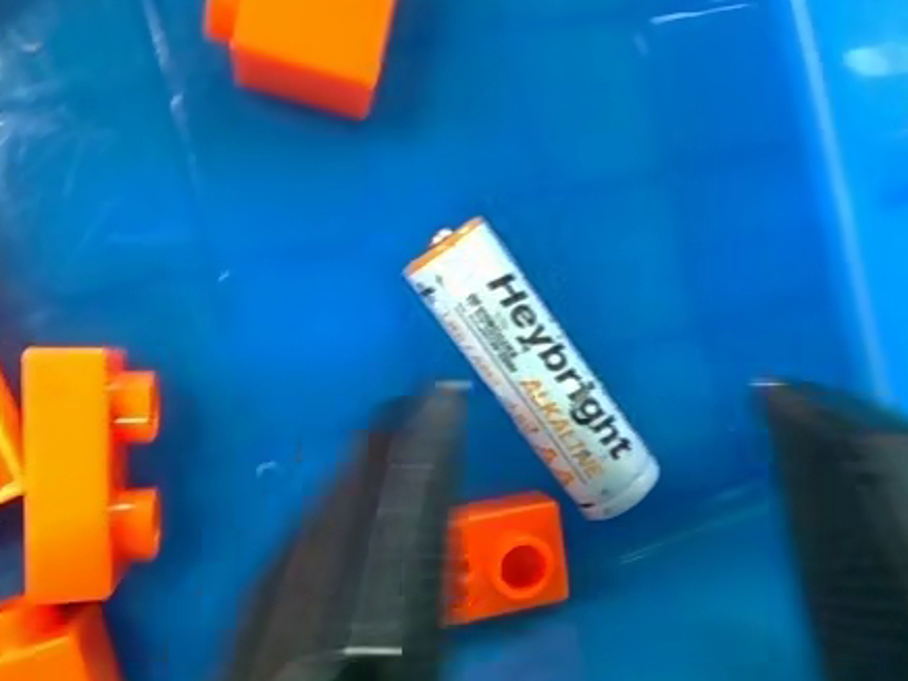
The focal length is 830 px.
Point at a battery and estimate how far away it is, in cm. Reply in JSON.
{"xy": [471, 284], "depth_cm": 12.5}
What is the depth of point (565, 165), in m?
0.140
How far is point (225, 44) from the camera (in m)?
0.125
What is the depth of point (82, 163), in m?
0.122
